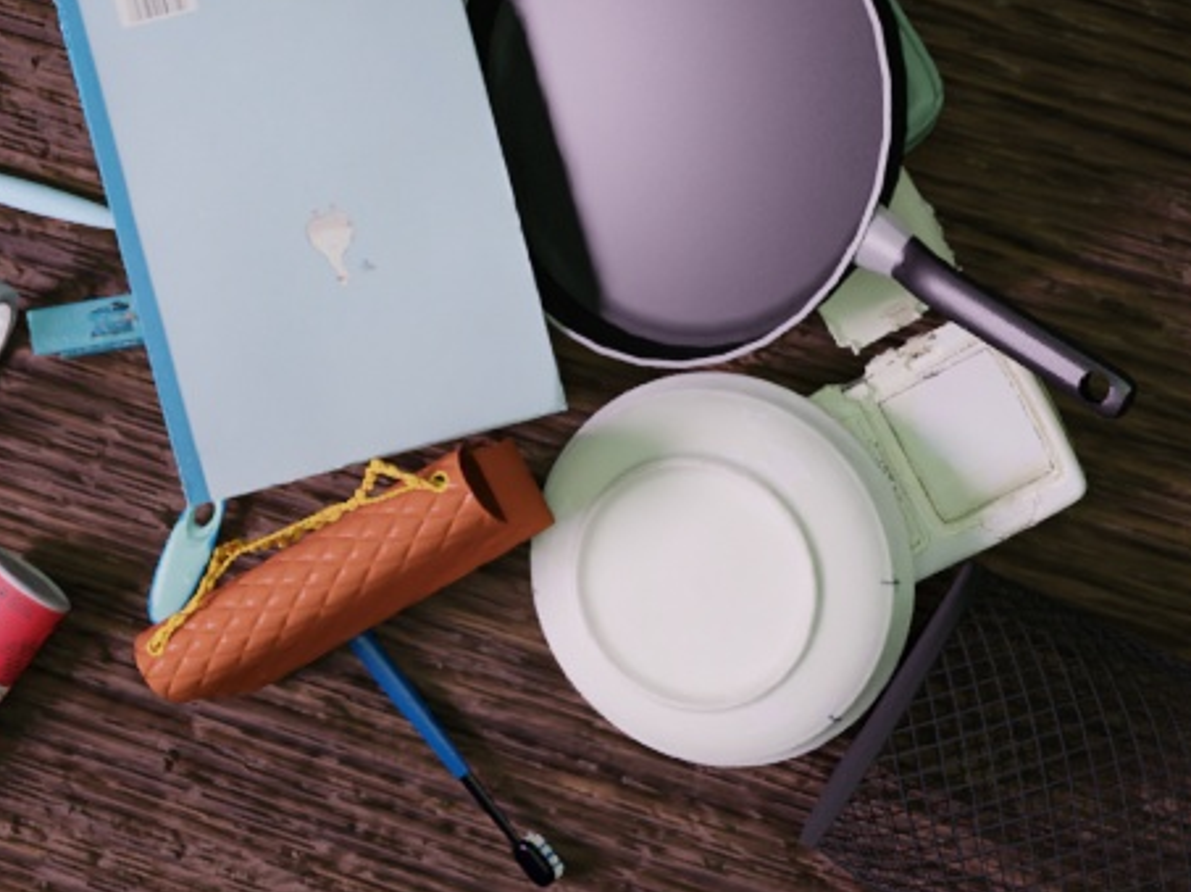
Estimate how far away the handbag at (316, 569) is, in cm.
108.5
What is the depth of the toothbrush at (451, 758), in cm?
114.6
